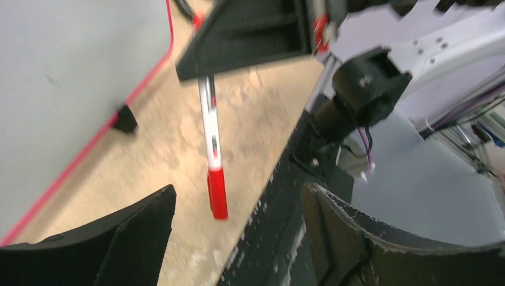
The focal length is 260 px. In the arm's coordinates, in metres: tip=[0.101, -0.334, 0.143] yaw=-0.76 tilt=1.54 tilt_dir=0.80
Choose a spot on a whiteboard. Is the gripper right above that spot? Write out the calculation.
Whiteboard: at (83, 47)
Spot straight below the gripper: (186, 251)
Error right in the picture ≈ -0.125 m
Error up in the picture ≈ 0.106 m
Picture right, in the arm's axes = (cos(yaw), sin(yaw)) = (cos(-0.76), sin(-0.76)) = (0.725, -0.689)
Picture up, in the arm's axes = (-sin(yaw), cos(yaw)) = (0.689, 0.725)
Move = error right × picture right + error up × picture up = -0.125 × (0.725, -0.689) + 0.106 × (0.689, 0.725) = (-0.018, 0.163) m
New position = tip + move = (0.101, -0.334) + (-0.018, 0.163) = (0.083, -0.171) m
Distance to move = √((-0.018)² + 0.163²) = 0.164 m
Lined up (within 0.02 m)? 0.164 ≥ 0.02, so no
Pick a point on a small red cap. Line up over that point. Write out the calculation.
Small red cap: at (216, 174)
Spot straight below the gripper: (186, 251)
Error right in the picture ≈ -0.009 m (as if seen from straight overhead; perspective puts the point's pixel right of the landing spot)
Error up in the picture ≈ 0.025 m
Picture right, in the arm's axes = (cos(yaw), sin(yaw)) = (cos(-0.76), sin(-0.76)) = (0.725, -0.689)
Picture up, in the arm's axes = (-sin(yaw), cos(yaw)) = (0.689, 0.725)
Move = error right × picture right + error up × picture up = -0.009 × (0.725, -0.689) + 0.025 × (0.689, 0.725) = (0.011, 0.024) m
New position = tip + move = (0.101, -0.334) + (0.011, 0.024) = (0.112, -0.310) m
Distance to move = √(0.011² + 0.024²) = 0.026 m
Lined up before the move (within 0.02 m)? 0.026 ≥ 0.02, so no
